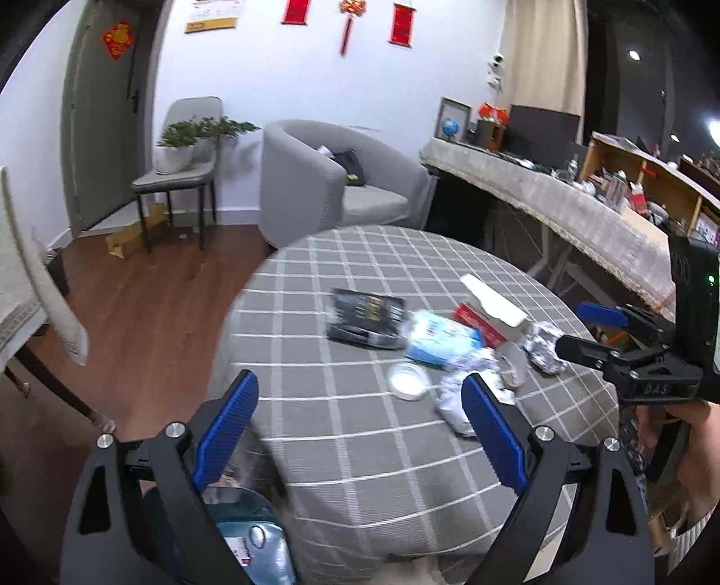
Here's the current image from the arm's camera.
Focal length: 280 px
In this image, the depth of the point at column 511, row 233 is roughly 1492 millimeters.
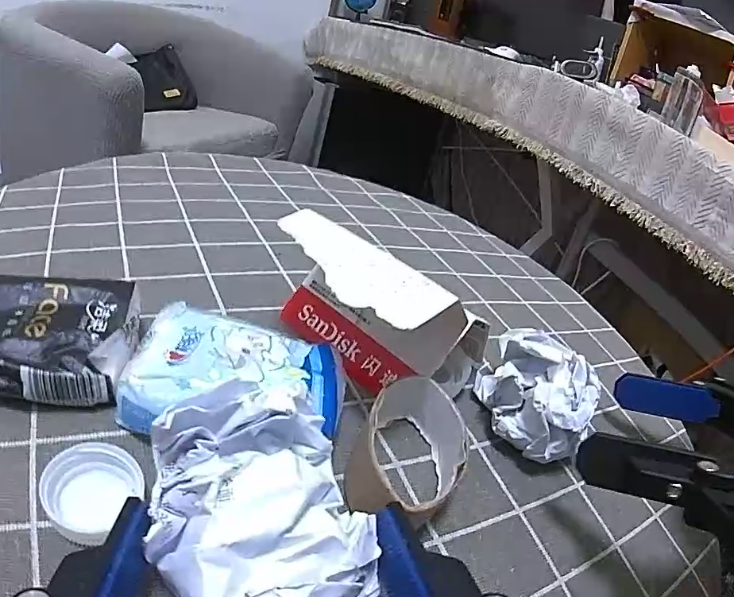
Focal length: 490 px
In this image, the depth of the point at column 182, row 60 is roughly 1233 millimeters.
